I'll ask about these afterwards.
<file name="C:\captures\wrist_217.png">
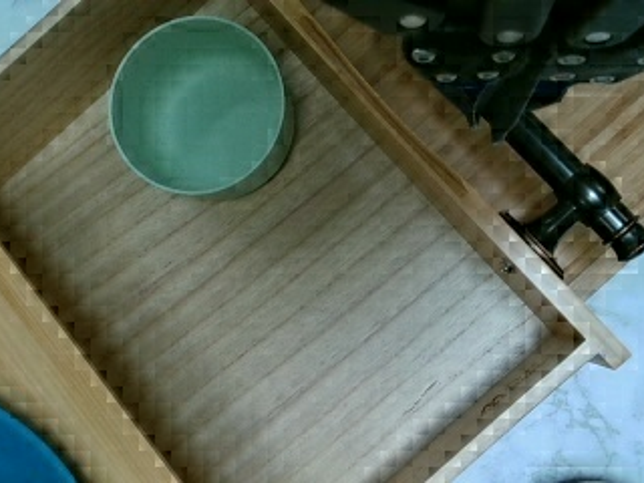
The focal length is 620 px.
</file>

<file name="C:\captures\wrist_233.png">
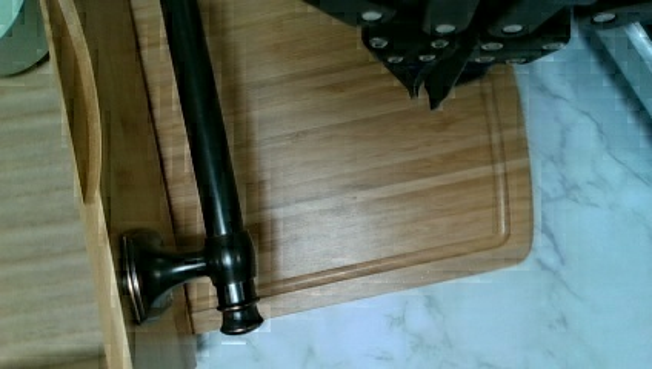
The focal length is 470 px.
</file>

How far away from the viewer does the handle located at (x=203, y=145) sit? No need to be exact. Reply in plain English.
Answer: I'd say 27 cm.
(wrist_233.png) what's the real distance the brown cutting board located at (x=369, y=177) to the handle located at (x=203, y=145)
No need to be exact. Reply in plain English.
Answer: My estimate is 12 cm.
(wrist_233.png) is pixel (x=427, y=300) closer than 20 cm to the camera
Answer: No
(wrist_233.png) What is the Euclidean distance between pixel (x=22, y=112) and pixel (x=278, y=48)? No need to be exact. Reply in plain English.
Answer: It's about 18 cm.
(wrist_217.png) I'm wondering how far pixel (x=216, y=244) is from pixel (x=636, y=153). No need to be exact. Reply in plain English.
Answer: It's about 29 cm.
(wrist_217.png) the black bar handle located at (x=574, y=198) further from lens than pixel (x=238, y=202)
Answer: No
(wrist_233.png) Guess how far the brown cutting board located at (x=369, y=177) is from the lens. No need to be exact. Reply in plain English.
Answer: About 34 cm from the camera.
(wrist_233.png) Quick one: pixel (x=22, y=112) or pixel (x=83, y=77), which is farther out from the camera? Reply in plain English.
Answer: Probably pixel (x=22, y=112).
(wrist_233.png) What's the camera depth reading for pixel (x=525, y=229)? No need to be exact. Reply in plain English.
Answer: Maybe 33 cm.
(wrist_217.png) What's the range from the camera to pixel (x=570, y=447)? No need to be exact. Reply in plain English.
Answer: 41 cm.
